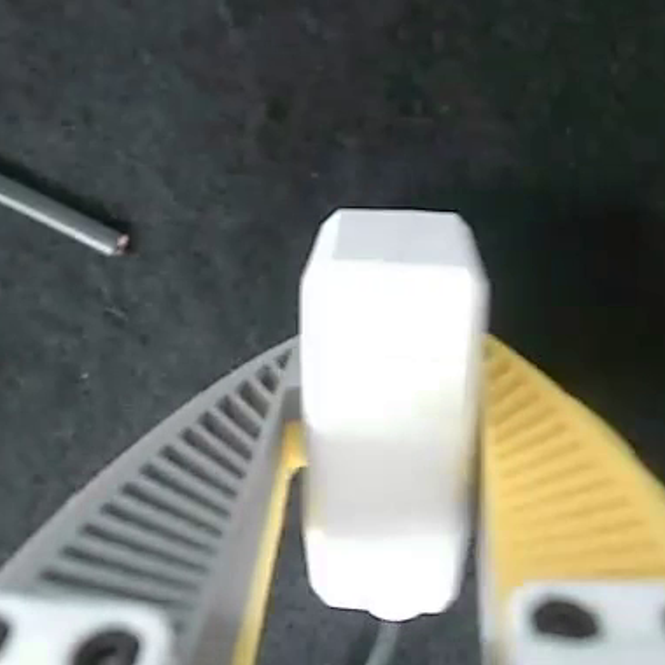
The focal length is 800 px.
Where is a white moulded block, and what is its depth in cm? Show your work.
Location: (392, 280)
Edges: (303, 412), (474, 417)
Apparent size = √((474 − 303)² + (417 − 412)²) = 171 px
Physical size ≈ 2.2 cm
Distance = focal length × physical size / apparent size = 800 × 2.2 / 171 = 10.3 cm
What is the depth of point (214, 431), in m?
0.104
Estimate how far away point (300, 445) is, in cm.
10.9
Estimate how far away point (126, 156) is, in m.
0.143
